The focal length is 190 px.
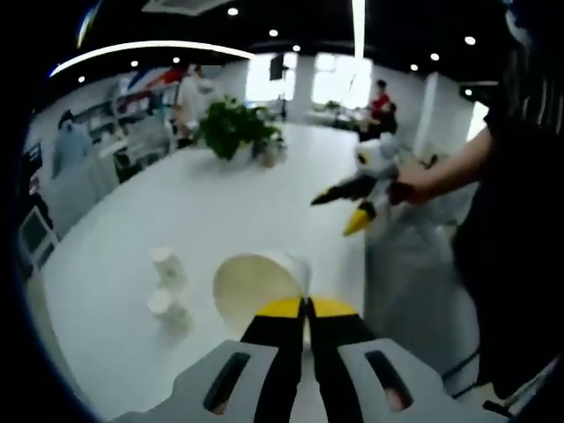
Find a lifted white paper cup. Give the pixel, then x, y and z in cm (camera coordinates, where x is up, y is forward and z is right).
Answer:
[256, 286], at (-4.6, 11.6, -3.0)

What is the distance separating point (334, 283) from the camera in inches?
14.70

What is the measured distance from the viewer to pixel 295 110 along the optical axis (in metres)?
4.568

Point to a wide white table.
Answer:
(264, 194)

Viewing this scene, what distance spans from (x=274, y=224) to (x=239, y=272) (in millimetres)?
393

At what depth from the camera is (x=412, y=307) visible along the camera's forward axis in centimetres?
28.4

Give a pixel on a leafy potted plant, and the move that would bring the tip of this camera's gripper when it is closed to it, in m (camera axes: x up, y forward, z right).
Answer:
[231, 126], offset (0.394, 0.497, -0.266)

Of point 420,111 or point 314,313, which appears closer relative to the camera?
point 314,313

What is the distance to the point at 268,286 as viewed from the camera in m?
0.114

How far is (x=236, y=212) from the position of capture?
1.769 ft

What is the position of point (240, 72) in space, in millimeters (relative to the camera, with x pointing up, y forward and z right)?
(4170, 4037, -1784)

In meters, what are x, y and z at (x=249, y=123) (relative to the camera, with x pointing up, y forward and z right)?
(0.377, 0.677, -0.211)

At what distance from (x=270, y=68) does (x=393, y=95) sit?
373.1cm

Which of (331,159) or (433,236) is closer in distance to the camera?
(433,236)

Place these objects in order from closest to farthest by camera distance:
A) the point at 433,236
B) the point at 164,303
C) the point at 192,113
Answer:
1. the point at 164,303
2. the point at 433,236
3. the point at 192,113

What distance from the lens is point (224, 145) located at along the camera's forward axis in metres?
0.691

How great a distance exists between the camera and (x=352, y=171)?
0.867m

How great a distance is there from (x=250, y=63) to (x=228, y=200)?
18.263 ft

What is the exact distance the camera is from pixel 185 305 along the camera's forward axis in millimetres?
288

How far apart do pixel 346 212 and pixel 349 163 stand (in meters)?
0.471
